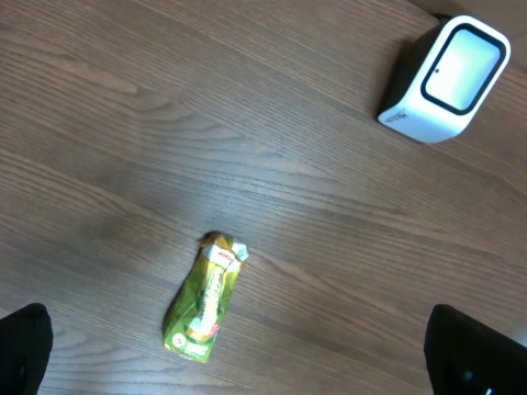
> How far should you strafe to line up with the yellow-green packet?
Left by 0.032 m.
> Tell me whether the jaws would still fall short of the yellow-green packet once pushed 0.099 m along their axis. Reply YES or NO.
YES.
